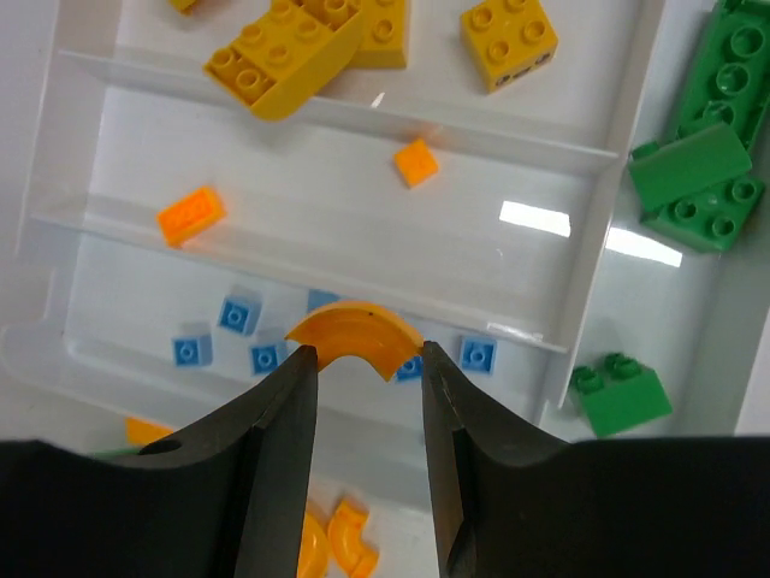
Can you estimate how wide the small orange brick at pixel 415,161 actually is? Around 0.6 inches, I'd say.
